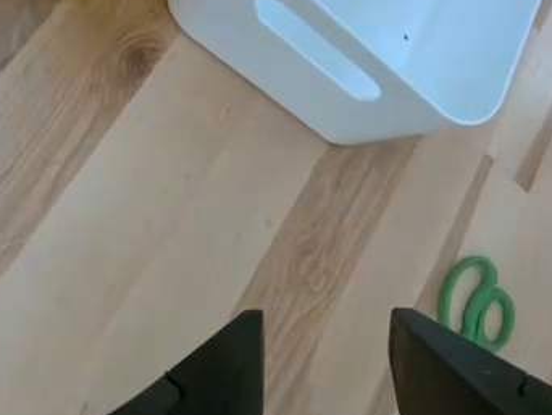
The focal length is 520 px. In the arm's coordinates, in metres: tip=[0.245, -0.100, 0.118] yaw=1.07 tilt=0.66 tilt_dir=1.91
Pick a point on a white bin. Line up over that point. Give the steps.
White bin: at (439, 15)
Spot straight below the gripper: (171, 322)
Error right in the picture: about 0.141 m
Error up in the picture: about 0.168 m
Picture right, in the arm's axes = (cos(yaw), sin(yaw)) = (cos(1.07), sin(1.07)) = (0.480, 0.877)
Picture up, in the arm's axes = (-sin(yaw), cos(yaw)) = (-0.877, 0.480)
Move = error right * picture right + error up * picture up = 0.141 * (0.480, 0.877) + 0.168 * (-0.877, 0.480) = (-0.080, 0.204) m
Target = tip + move = (0.245, -0.100) + (-0.080, 0.204) = (0.165, 0.104) m
Distance to move = sqrt((-0.080)^2 + 0.204^2) = 0.219 m
Lined up before the move (within 0.02 m)? 0.219 >= 0.02, so no
